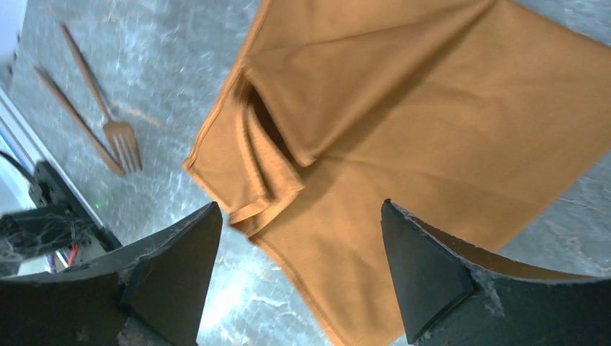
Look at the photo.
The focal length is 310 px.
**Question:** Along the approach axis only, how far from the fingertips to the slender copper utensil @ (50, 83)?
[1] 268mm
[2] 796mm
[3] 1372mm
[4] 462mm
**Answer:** [1] 268mm

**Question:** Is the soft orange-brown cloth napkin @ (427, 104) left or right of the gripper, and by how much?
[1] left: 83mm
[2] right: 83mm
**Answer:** [2] right: 83mm

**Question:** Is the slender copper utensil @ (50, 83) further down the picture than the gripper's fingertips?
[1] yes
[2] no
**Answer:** [2] no

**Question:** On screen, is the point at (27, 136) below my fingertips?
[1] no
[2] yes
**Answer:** [1] no

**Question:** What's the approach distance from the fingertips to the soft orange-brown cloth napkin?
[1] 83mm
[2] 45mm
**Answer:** [1] 83mm

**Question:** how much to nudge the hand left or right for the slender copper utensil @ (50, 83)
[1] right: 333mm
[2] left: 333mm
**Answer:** [2] left: 333mm

